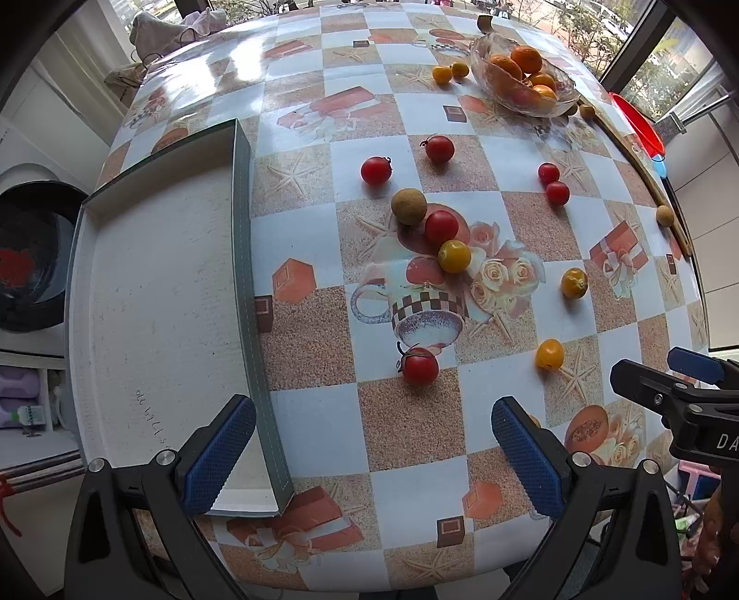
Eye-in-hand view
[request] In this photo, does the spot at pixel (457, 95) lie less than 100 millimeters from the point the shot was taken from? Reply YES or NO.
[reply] NO
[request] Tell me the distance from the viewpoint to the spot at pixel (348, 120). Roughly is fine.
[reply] About 21 centimeters
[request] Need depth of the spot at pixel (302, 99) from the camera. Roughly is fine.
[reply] About 22 centimeters
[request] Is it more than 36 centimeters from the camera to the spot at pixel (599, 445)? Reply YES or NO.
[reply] NO
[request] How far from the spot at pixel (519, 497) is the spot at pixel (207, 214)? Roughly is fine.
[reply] About 33 centimeters
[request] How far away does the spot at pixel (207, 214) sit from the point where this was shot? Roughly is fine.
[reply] About 19 centimeters
